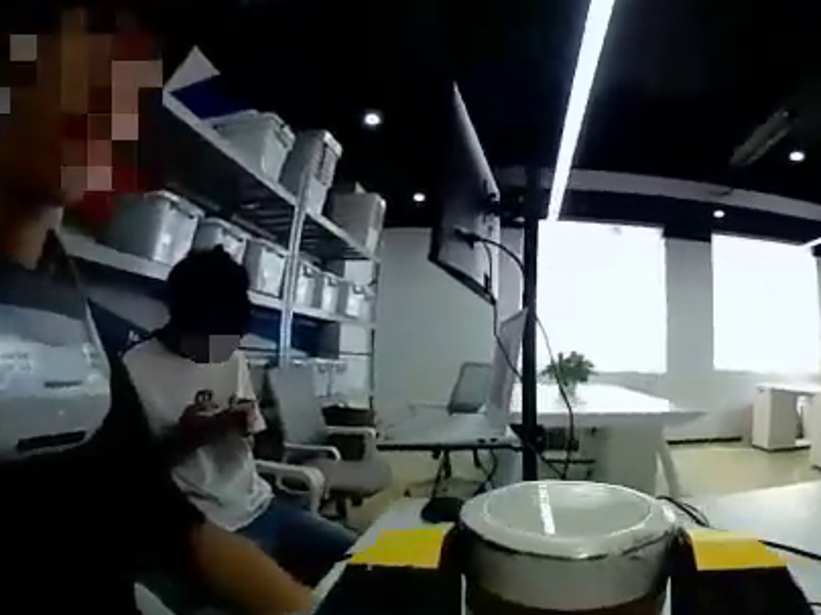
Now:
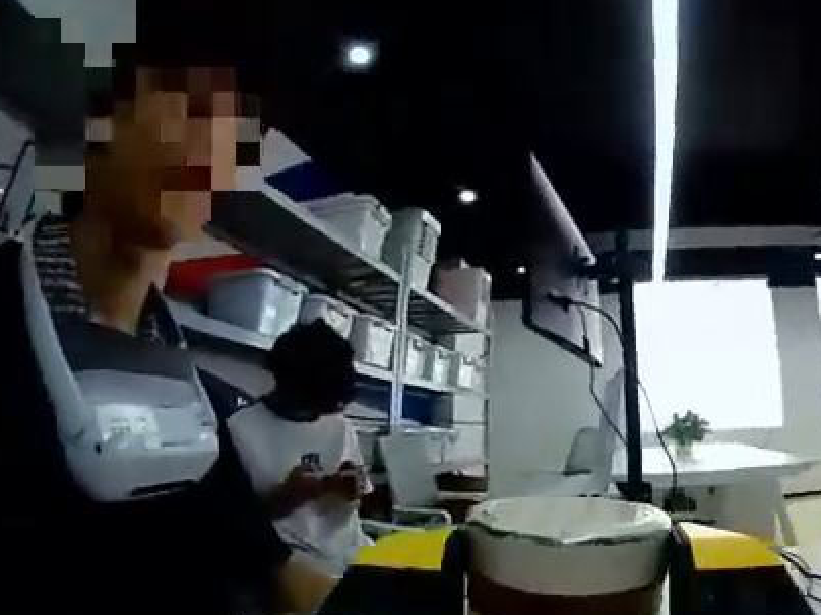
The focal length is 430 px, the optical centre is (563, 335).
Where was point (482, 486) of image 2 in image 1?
[367, 420]
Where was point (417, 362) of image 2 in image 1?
[307, 289]
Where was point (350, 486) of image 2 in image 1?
[241, 423]
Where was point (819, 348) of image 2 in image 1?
[709, 302]
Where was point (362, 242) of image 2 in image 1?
[263, 163]
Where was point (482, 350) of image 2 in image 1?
[371, 278]
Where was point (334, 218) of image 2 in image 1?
[236, 136]
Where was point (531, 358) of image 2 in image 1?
[418, 286]
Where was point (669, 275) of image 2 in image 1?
[565, 214]
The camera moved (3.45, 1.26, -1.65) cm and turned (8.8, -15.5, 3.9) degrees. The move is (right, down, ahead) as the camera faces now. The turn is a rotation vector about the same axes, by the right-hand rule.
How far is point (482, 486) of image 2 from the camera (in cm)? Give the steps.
Match in image 1: (367, 420)
Lens distortion: too large to triangulate
Depth by eye ≈ 278.5 cm
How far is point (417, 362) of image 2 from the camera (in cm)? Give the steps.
Match in image 1: (307, 289)
Lens distortion: too large to triangulate
Depth by eye ≈ 254.8 cm
